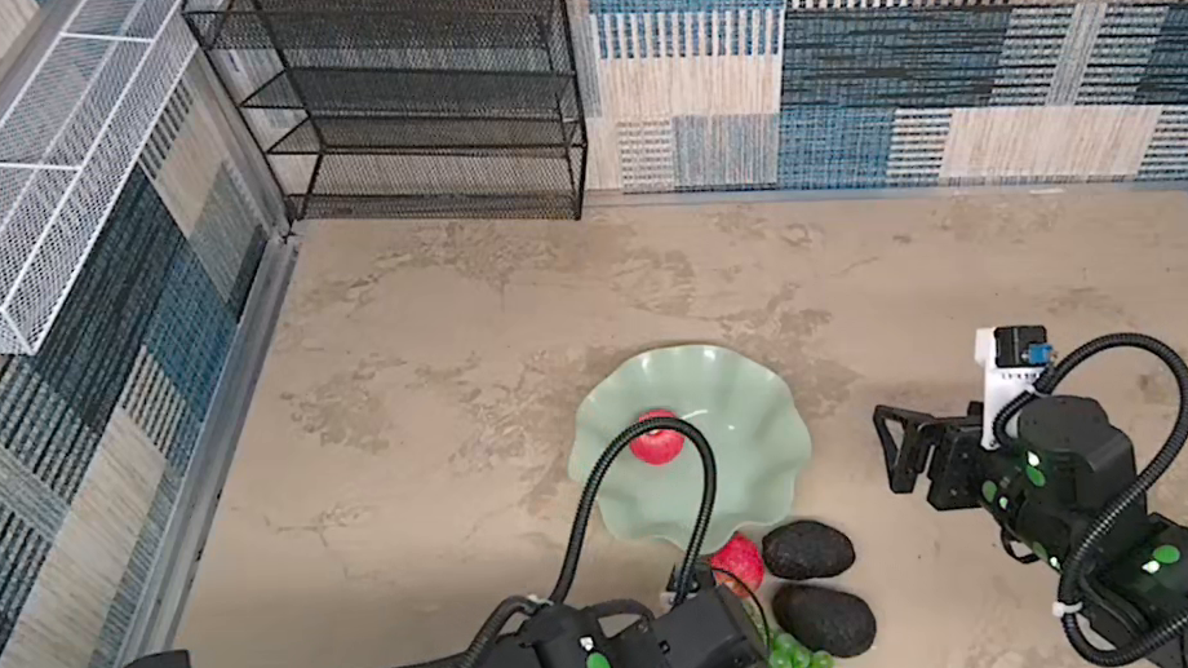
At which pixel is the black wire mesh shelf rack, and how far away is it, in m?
(398, 71), 1.127 m
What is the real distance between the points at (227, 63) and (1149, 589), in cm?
104.9
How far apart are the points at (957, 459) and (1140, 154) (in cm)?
69.5
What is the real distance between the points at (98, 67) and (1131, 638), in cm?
94.3
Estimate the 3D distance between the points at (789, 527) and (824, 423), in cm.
16.1
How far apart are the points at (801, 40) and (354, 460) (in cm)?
66.5
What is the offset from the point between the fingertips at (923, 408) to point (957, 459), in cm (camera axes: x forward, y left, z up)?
-10.4, -0.3, -2.5
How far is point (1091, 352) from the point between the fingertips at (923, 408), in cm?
17.3
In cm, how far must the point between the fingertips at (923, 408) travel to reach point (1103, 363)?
17.4
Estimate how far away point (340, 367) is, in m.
1.088
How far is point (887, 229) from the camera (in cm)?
121.0
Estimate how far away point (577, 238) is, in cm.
119.4
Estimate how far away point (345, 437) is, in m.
1.024
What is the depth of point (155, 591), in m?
0.985
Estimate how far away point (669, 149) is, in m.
1.224
